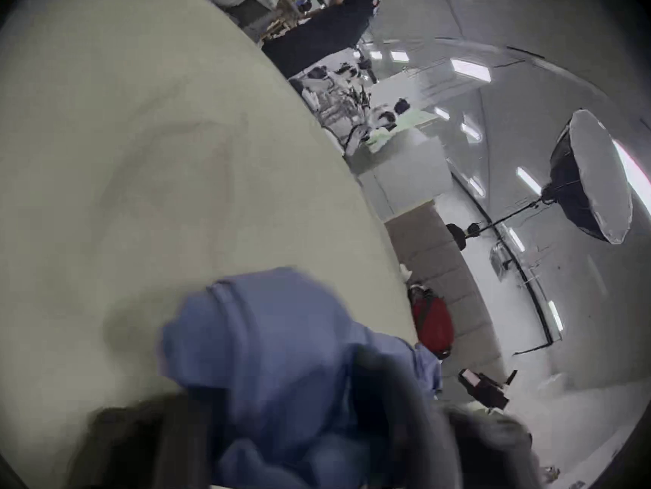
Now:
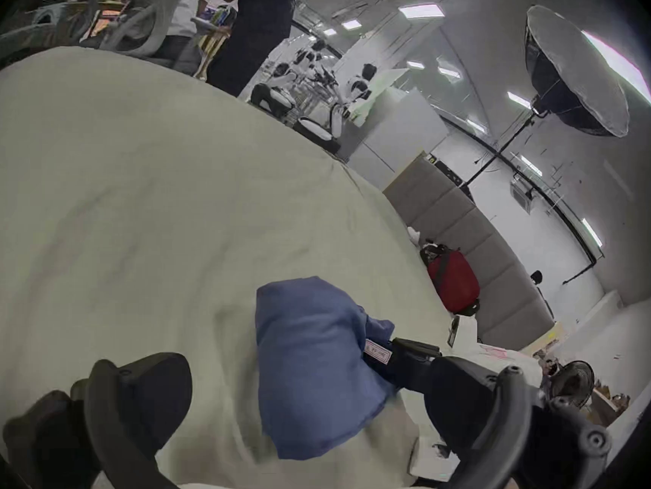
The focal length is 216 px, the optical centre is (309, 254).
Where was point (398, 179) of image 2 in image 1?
[401, 217]
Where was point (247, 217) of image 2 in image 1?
[325, 220]
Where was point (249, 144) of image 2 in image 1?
[310, 140]
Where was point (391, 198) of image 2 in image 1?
[390, 232]
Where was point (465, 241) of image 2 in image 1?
[449, 292]
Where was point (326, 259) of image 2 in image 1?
[368, 281]
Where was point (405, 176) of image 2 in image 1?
[410, 217]
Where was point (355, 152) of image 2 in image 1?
[361, 176]
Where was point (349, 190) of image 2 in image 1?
[368, 215]
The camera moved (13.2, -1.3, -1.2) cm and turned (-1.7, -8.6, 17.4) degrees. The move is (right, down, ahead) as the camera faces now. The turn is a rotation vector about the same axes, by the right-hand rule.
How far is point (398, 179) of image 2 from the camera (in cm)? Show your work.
Same point in image 1: (401, 217)
Lens distortion: too large to triangulate
Depth by eye ≈ 118.1 cm
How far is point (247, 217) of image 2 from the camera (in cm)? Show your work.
Same point in image 1: (325, 220)
Lens distortion: small
Without the rotation = (325, 220) rotated by (1.7, 8.6, -17.4) degrees = (346, 204)
Parallax in x = 346 - 247 = 99 px
Pixels from centre = 346 - 309 = 37 px
Depth = (focal length * move right - pixels from centre * move ahead) / parallax = (216 * 13.2 - 37 * (-1.2)) / 99 = (2851.2 - (-44.4)) / 99 = 2895.6 / 99 = 29.2 cm
